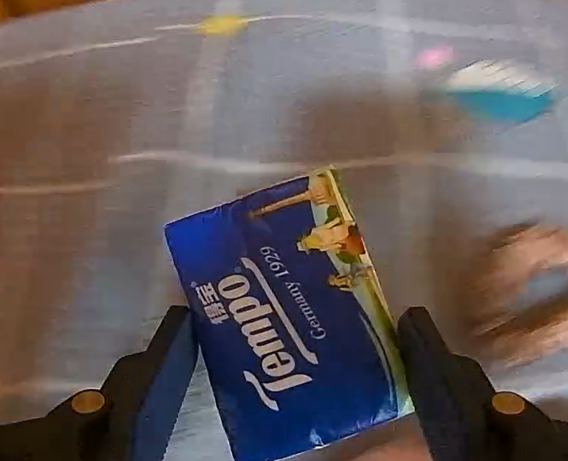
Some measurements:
1. How much distance separates the camera from the spot at pixel [507, 289]?
Roughly 16.6 cm.
2. What depth would a depth sensor at the camera report for the spot at pixel [308, 245]?
Roughly 12.0 cm.
3. Depth estimate for the spot at pixel [14, 249], please.
Roughly 20.3 cm.
4. What's the depth to the spot at pixel [464, 192]?
Roughly 19.9 cm.
5. Find the distance between the spot at pixel [77, 175] and the camera.
Roughly 21.9 cm.
6. Give me the direct distance from the spot at pixel [507, 289] to the spot at pixel [480, 136].
Roughly 8.7 cm.
7. Measure how far the spot at pixel [308, 245] and the spot at pixel [39, 151] are from each other.
Roughly 19.0 cm.
8. Depth reading at the spot at pixel [39, 151]?
Roughly 22.9 cm.
